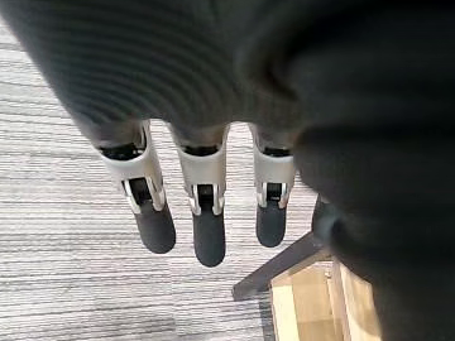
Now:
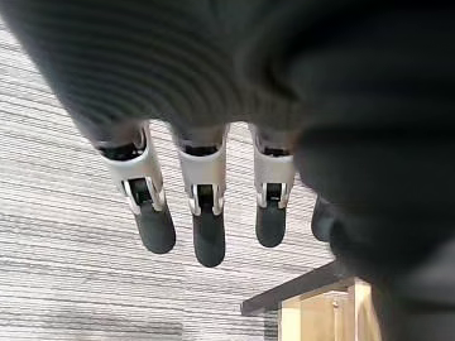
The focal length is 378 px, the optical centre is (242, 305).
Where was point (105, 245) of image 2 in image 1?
[80, 250]
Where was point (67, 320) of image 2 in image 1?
[55, 333]
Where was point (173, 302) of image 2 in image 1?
[162, 298]
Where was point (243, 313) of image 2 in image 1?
[235, 298]
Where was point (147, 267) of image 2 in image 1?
[127, 266]
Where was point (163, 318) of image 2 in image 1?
[153, 316]
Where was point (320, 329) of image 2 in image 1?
[315, 302]
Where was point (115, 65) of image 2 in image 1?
on the gripper
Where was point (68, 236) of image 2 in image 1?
[41, 247]
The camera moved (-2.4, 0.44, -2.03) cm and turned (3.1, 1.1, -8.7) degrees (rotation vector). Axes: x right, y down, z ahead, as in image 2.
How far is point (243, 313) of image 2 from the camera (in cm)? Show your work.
Match in image 1: (235, 298)
Lens distortion: small
Corrected for the turn = (235, 298) rotated by (-3.1, -1.1, 8.7) degrees = (227, 317)
Disparity in x = 227 - 243 = -16 px
Pixels from centre = 227 - 242 = -15 px
Depth = (focal length * move right - pixels from centre * move ahead) / disparity = (378 * (-2.4) - (-15) * (-2.03)) / (-16) = (-907.2 - 30.45) / (-16) = -937.65 / (-16) = 58.6 cm
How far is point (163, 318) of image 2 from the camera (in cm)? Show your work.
Match in image 1: (153, 316)
Lens distortion: small
Corrected for the turn = (153, 316) rotated by (-3.1, -1.1, 8.7) degrees = (143, 322)
Disparity in x = 143 - 163 = -20 px
Pixels from centre = 143 - 242 = -99 px
Depth = (focal length * move right - pixels from centre * move ahead) / disparity = (378 * (-2.4) - (-99) * (-2.03)) / (-20) = (-907.2 - 200.97) / (-20) = -1108.17 / (-20) = 55.4 cm
